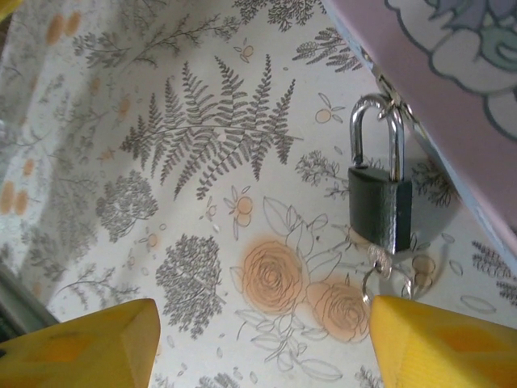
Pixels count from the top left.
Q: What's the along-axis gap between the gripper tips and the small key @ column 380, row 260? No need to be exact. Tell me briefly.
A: Still 45mm.
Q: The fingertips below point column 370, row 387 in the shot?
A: No.
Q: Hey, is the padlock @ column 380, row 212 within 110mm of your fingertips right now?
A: yes
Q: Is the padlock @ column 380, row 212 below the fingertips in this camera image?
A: No.
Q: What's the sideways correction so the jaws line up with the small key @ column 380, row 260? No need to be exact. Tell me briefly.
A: For the small key @ column 380, row 260: 52mm right.
